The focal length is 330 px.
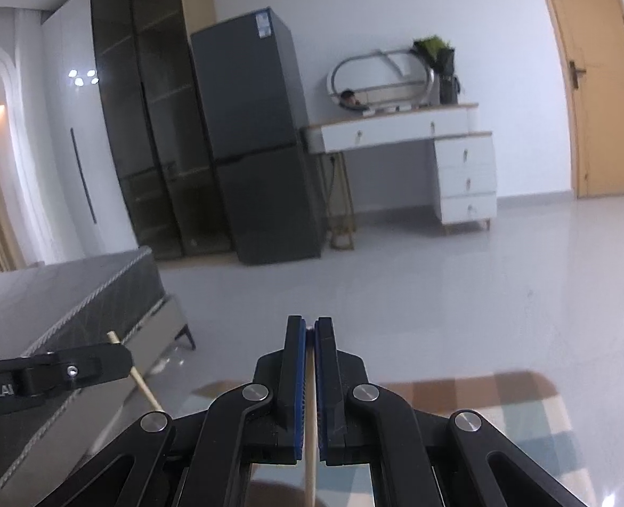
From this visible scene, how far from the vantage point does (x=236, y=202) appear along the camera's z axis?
5.797ft

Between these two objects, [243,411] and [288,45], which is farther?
[288,45]

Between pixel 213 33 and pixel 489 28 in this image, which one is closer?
pixel 213 33

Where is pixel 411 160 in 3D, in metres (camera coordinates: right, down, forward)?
(0.662, -0.614, 2.043)

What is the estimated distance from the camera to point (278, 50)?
1417 mm

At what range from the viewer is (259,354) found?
1.144 m

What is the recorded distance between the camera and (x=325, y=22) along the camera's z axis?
174.0 centimetres

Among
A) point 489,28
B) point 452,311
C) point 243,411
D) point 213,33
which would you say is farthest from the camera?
point 489,28

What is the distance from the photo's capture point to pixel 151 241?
2.101 metres

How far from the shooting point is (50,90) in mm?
1748

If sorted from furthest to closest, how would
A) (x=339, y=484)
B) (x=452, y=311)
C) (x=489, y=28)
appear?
(x=489, y=28)
(x=452, y=311)
(x=339, y=484)

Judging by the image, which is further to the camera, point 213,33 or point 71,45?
point 71,45

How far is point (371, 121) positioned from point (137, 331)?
138.9 centimetres

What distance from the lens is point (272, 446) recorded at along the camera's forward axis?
6.6 cm

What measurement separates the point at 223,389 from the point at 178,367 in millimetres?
739

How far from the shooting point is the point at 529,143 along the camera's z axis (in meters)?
1.826

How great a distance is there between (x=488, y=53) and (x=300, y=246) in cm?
177.8

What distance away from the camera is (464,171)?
1.570 metres

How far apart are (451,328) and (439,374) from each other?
23.3 centimetres

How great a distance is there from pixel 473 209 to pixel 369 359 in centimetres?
111.3

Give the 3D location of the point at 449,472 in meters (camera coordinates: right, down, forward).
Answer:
(0.032, 0.051, 0.059)

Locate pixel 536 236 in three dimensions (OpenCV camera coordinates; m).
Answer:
(1.251, -0.080, 1.515)

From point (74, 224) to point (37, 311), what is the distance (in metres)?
1.884
